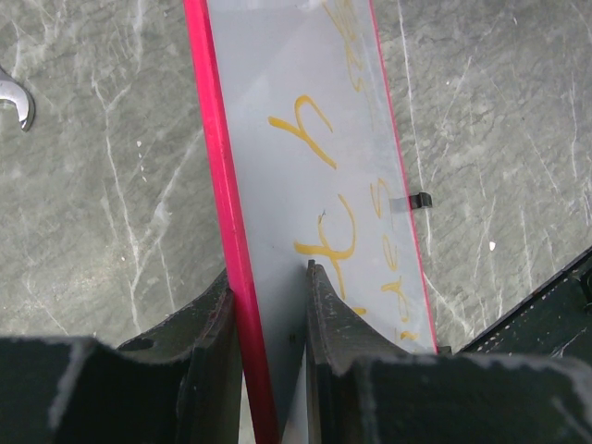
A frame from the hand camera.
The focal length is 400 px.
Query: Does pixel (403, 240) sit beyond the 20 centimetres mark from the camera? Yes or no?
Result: Yes
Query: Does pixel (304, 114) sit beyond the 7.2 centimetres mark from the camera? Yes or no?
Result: Yes
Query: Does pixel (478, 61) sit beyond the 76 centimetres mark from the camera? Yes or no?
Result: No
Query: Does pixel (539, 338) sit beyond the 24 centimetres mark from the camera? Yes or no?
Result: Yes
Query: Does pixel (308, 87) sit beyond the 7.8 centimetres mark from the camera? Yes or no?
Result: Yes
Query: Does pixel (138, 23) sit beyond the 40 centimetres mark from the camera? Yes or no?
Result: No
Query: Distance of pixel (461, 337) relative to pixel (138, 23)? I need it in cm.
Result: 42.5 centimetres
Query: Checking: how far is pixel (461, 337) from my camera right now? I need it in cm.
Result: 41.2 centimetres
